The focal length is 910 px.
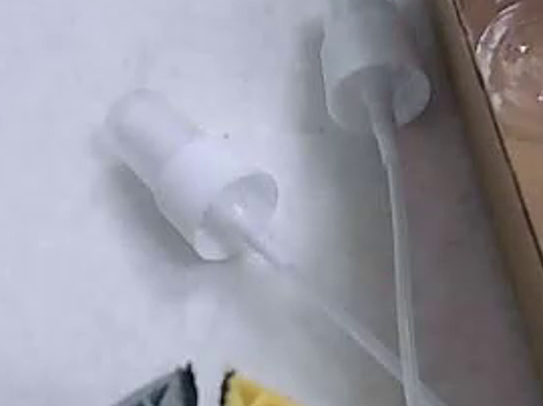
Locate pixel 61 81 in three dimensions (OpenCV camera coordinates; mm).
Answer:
(-56, -32, 243)

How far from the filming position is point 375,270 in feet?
0.648

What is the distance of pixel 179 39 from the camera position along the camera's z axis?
242 millimetres

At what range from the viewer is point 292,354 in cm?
19.2

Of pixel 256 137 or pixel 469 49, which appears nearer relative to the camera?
pixel 469 49

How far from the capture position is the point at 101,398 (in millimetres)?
195

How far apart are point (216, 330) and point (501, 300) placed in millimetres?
61

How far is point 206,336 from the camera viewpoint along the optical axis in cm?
19.8

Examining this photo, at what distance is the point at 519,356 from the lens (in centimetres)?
18.0

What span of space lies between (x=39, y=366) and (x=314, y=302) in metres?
0.064

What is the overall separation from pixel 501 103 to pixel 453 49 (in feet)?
0.092

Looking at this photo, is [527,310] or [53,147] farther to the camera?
[53,147]

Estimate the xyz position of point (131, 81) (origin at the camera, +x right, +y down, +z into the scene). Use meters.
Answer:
(-0.036, -0.032, 0.238)

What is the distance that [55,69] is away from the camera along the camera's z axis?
0.807 feet

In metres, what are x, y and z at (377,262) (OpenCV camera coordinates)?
(0.023, 0.013, 0.198)

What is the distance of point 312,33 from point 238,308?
7.7 centimetres

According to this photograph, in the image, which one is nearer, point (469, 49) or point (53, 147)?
point (469, 49)

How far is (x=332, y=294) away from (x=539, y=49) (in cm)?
7.2

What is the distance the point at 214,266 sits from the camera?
206 millimetres

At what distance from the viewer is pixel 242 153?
0.220m

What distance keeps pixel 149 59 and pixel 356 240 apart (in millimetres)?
79
